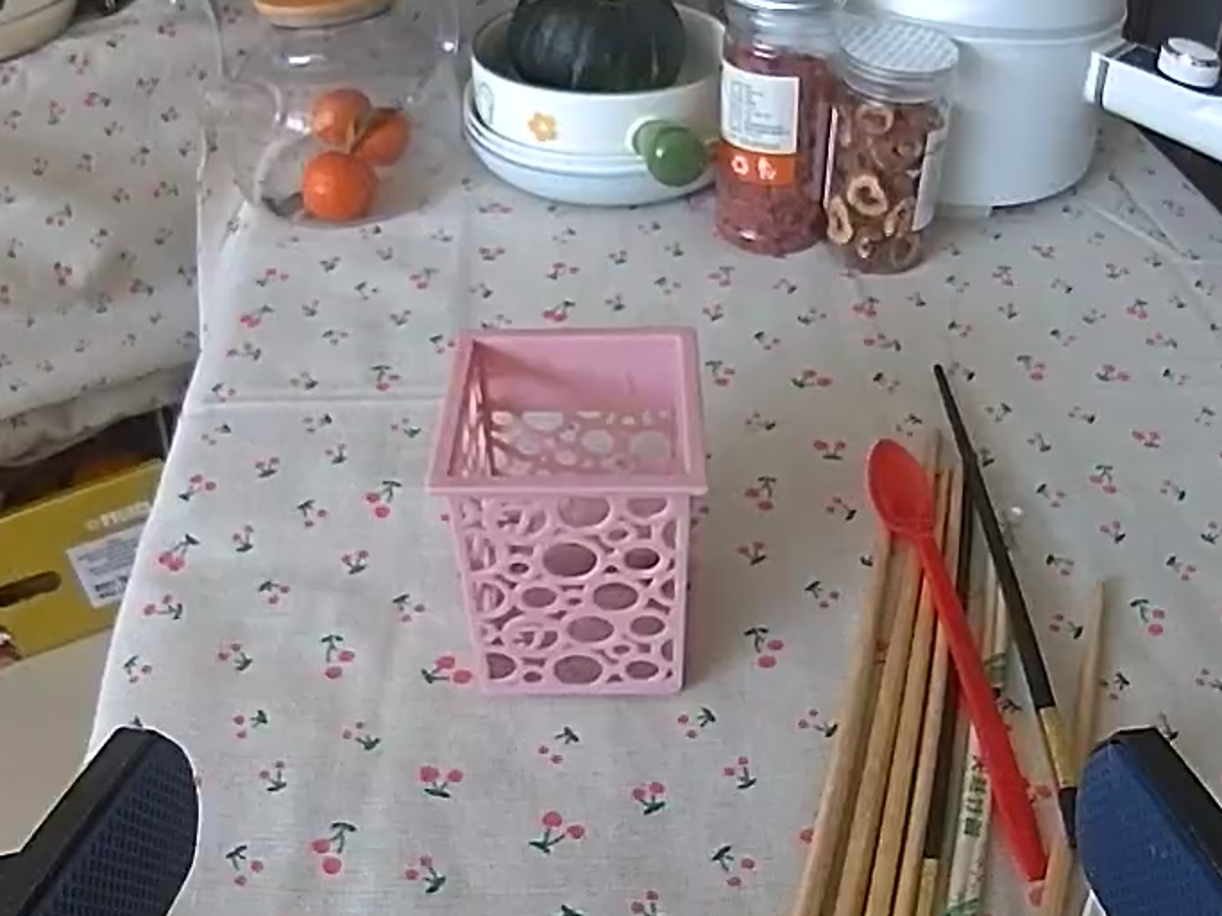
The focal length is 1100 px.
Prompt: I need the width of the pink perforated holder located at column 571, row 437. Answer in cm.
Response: From the image, the width of the pink perforated holder located at column 571, row 437 is estimated at 7.1 centimetres.

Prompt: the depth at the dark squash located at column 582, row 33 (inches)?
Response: Relative to the camera, the dark squash located at column 582, row 33 sits at a depth of 22.4 inches.

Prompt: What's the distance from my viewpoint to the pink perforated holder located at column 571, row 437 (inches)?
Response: From the lens, the pink perforated holder located at column 571, row 437 is about 14.8 inches away.

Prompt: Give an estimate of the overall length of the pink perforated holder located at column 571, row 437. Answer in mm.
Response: The physical length of the pink perforated holder located at column 571, row 437 comes to roughly 120 millimetres.

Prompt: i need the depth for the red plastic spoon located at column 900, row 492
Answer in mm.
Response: Looking through the camera, the red plastic spoon located at column 900, row 492 is about 421 millimetres away.

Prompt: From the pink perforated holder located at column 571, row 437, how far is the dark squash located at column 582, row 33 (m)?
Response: The Euclidean distance from the pink perforated holder located at column 571, row 437 to the dark squash located at column 582, row 33 measures 0.291 metres.

